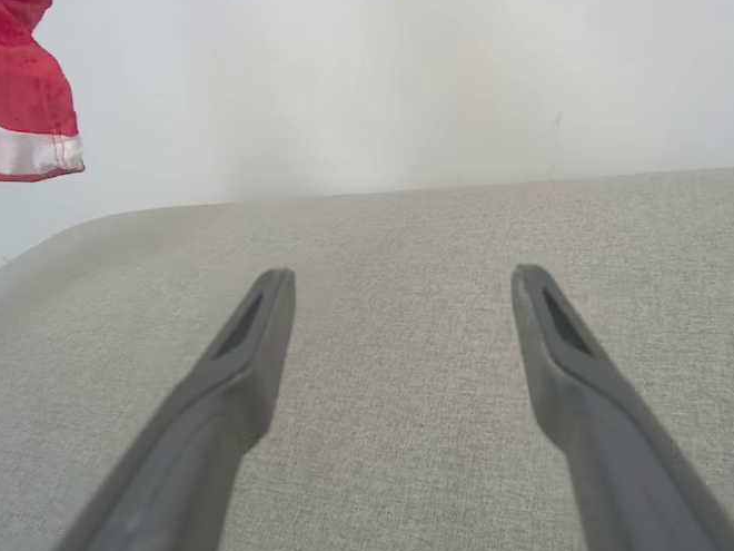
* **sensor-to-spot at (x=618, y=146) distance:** 52.9 cm
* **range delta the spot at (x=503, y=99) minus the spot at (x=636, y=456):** 48.3 cm
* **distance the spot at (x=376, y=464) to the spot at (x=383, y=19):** 46.9 cm
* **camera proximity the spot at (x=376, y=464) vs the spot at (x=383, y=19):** The spot at (x=376, y=464)
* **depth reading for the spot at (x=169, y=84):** 69.7 cm
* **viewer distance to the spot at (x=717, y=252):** 27.9 cm
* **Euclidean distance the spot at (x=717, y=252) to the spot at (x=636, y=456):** 26.9 cm
